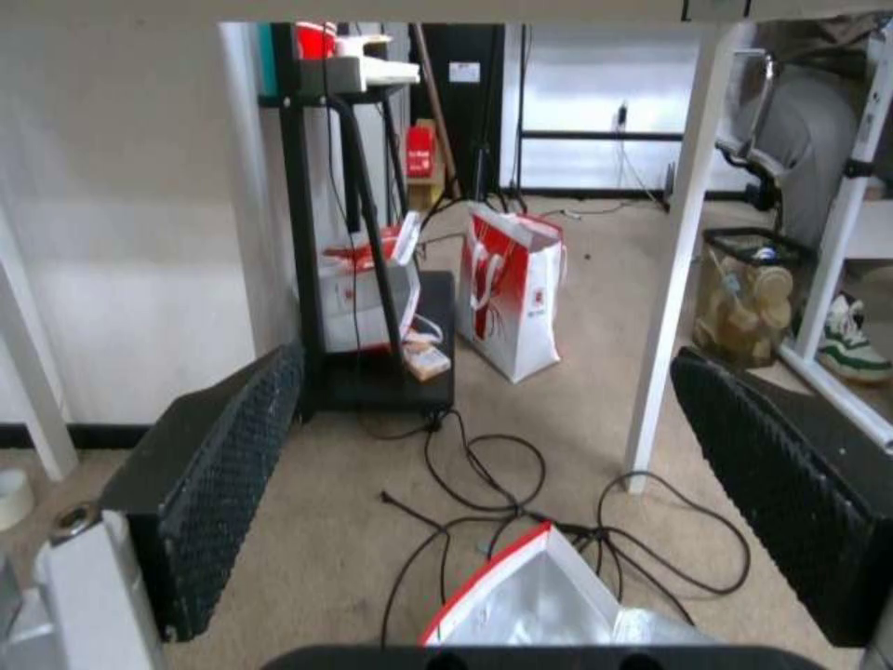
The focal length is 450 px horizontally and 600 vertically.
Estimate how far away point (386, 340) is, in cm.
111.2
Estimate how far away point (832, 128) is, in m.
1.143
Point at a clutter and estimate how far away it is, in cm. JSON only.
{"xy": [513, 252], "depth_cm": 116.2}
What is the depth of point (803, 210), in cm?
122.7
